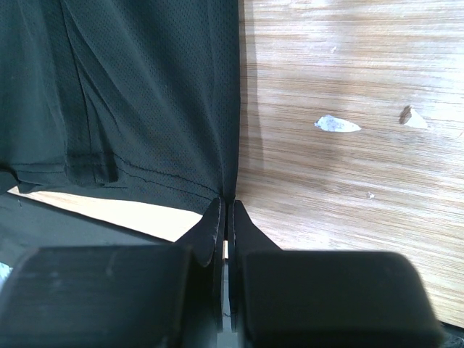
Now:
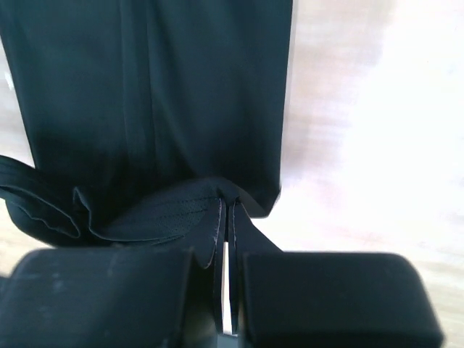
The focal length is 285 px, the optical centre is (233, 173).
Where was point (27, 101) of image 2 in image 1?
out of view
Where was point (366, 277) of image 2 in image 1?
on the gripper
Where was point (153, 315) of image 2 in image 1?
on the gripper
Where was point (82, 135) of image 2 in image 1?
out of view
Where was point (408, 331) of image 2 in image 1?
on the gripper
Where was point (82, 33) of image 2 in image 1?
out of view
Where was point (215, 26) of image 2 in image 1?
out of view
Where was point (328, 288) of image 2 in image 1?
on the gripper
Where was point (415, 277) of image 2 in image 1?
on the gripper
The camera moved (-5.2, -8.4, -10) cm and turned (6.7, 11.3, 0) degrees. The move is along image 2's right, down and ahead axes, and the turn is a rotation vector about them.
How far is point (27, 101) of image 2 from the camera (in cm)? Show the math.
Match in image 1: out of view, so can't triangulate
Depth by eye: about 22.8 cm
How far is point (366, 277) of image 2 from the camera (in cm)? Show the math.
Match in image 1: it moves with the camera, so can't triangulate
Depth by eye: about 3.3 cm
